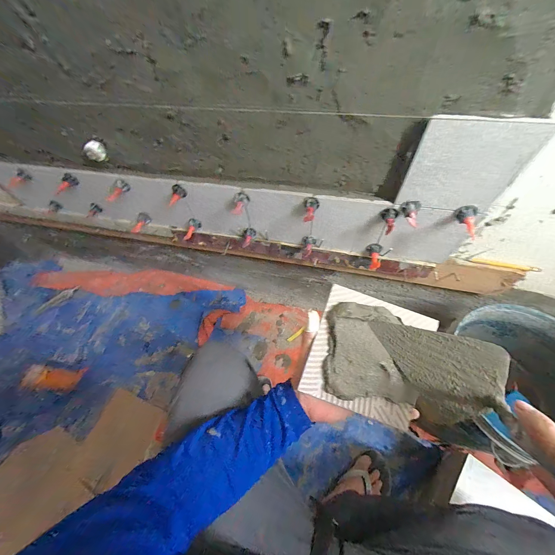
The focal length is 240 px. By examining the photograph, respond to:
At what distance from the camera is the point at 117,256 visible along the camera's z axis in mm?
945

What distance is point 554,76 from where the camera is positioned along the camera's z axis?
28.1 cm

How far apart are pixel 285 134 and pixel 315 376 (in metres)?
0.381

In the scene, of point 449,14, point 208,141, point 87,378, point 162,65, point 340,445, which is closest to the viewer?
point 449,14

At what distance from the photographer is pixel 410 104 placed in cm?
33.6

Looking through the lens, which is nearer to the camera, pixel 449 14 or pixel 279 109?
pixel 449 14

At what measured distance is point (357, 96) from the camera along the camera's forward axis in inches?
13.39

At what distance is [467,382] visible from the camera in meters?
0.264

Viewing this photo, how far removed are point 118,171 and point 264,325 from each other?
25.06 inches

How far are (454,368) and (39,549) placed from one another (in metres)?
0.434

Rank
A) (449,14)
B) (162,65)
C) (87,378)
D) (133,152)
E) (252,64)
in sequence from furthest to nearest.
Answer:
(87,378), (133,152), (162,65), (252,64), (449,14)

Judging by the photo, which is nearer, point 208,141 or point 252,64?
point 252,64

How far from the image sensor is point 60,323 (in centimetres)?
97.6

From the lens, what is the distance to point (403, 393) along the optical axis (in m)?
0.311

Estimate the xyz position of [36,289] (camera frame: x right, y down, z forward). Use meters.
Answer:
(-0.914, 0.046, 0.922)

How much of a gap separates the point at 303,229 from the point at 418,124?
27.9 centimetres

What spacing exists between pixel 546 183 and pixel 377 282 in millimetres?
388

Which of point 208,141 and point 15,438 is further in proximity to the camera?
point 15,438

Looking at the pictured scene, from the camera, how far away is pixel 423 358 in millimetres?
285

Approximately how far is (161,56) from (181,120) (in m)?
0.088

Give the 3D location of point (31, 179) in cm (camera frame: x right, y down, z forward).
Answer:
(-67.4, -26.8, 66.5)

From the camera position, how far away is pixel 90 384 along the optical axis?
82.6cm

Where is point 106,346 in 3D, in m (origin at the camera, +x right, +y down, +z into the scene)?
(-0.645, 0.261, 0.915)
